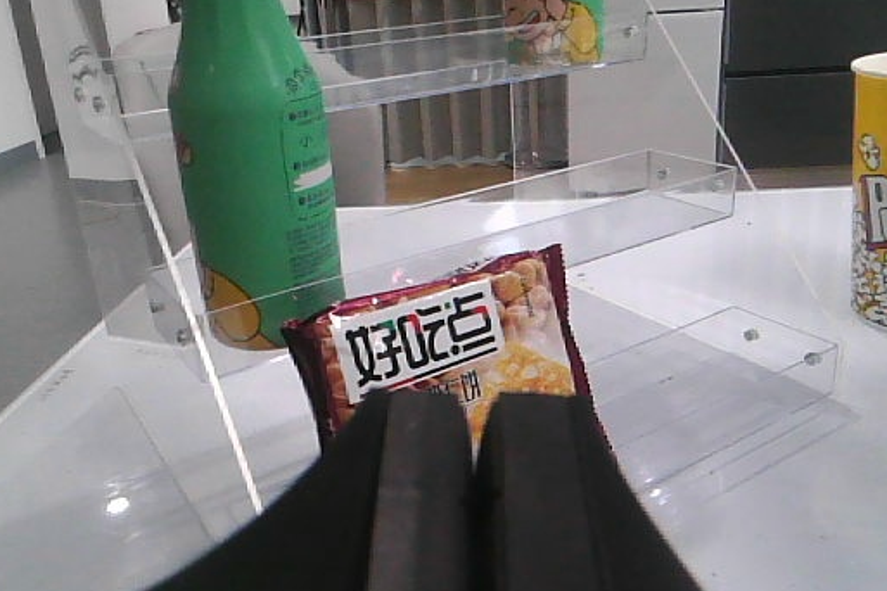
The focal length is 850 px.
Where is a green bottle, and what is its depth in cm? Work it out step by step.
Position in the image: (248, 118)
Opposite edges: (173, 124), (322, 99)
Size in the image = √((322 - 173)² + (124 - 99)²) = 151 px
True size ≈ 6.4 cm
Distance from the camera = focal length × true size / size in the image = 850 × 6.4 / 151 = 36.0 cm
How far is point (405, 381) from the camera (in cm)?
36.6
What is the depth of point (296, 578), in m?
0.073
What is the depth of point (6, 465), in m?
0.502
